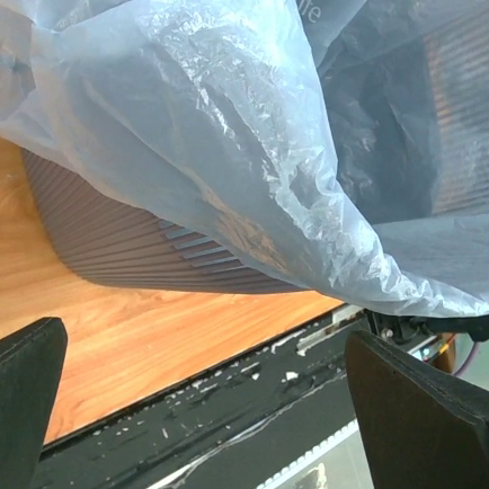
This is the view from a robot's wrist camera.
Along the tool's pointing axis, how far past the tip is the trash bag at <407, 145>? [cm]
17.9 centimeters.
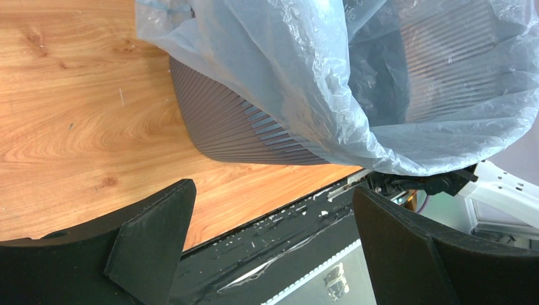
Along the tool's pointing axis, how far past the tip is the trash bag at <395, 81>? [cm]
17.8 centimeters.
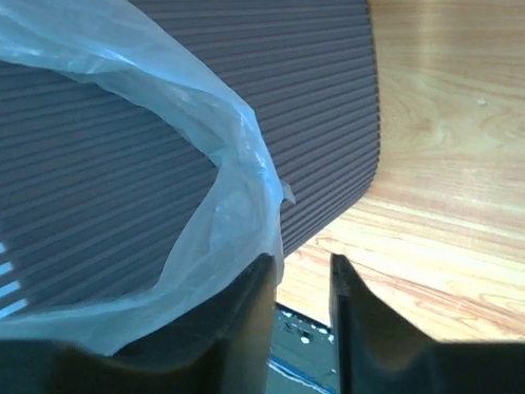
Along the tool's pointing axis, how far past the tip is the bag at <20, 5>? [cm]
2.9 centimeters.
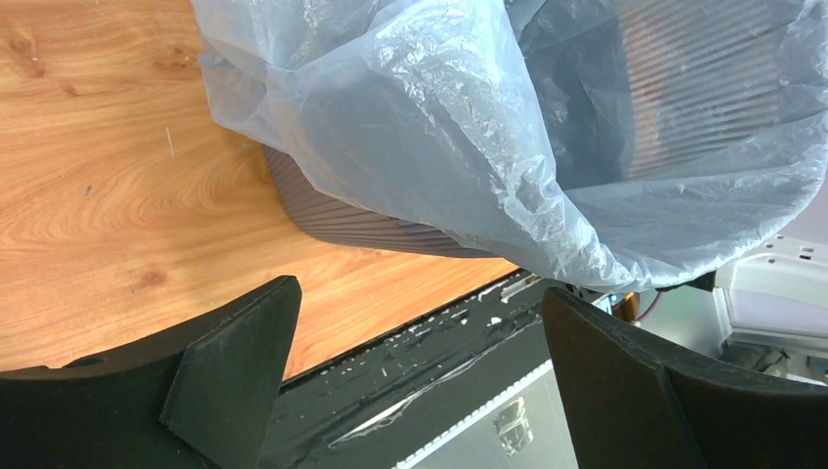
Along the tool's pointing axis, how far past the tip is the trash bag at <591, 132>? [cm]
17.6 centimeters.
